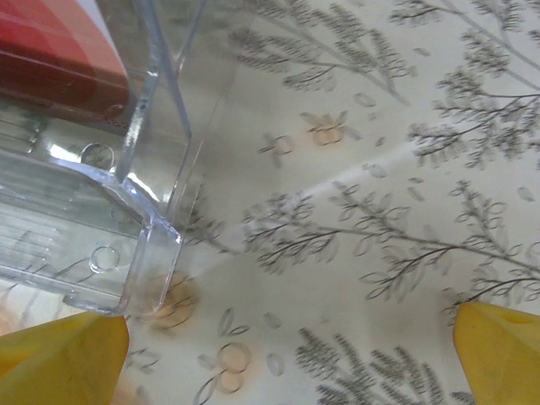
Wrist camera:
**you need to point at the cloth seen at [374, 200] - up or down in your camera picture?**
up

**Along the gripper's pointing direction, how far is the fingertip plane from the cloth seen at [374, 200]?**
roughly 2.8 cm

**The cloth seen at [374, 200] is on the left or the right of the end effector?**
right

